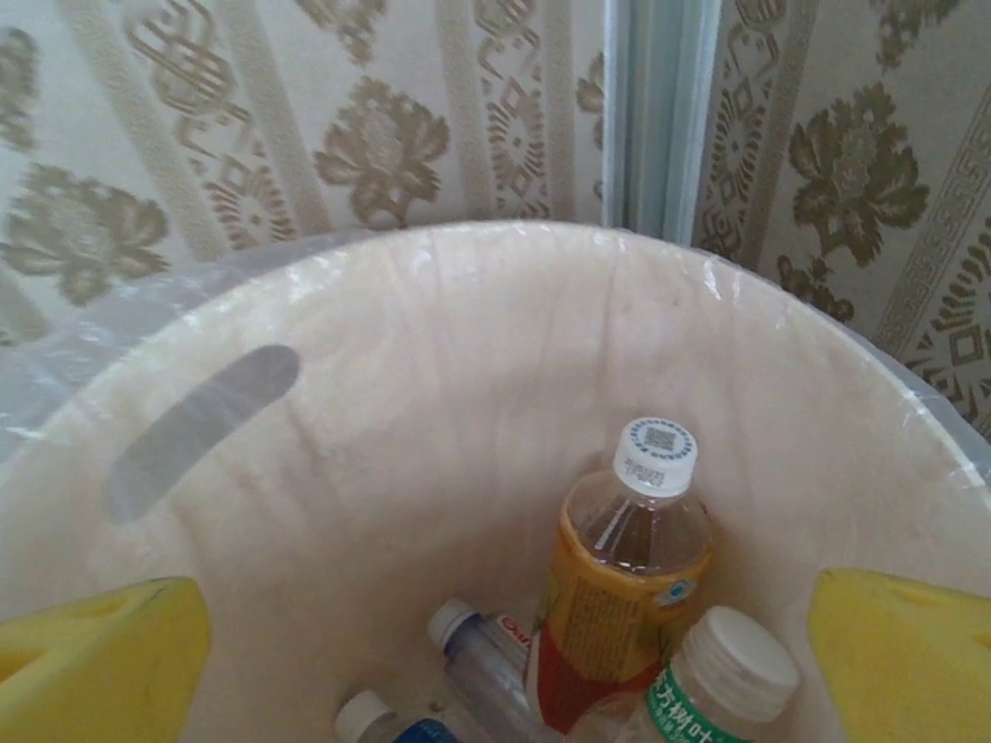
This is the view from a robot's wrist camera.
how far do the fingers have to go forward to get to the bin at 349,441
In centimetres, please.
~17.7 centimeters

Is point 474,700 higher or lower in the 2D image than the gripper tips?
Lower

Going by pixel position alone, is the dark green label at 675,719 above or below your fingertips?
Below

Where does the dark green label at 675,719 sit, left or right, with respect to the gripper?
Right

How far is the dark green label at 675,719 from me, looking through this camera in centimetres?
~21.9 centimeters

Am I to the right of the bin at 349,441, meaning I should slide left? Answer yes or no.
Yes

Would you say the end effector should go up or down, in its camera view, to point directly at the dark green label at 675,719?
Down

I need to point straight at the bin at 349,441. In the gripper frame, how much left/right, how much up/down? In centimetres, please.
Left: 7.1 centimeters, down: 8.0 centimeters

